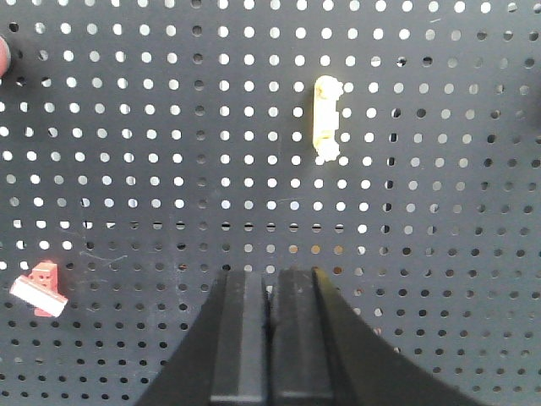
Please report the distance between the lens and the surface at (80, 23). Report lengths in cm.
26.2
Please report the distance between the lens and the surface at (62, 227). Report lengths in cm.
29.7
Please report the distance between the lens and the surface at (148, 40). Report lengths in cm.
26.4
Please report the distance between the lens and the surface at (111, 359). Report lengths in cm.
32.4
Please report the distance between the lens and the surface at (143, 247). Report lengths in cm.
30.0
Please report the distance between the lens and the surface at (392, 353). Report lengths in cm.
7.6
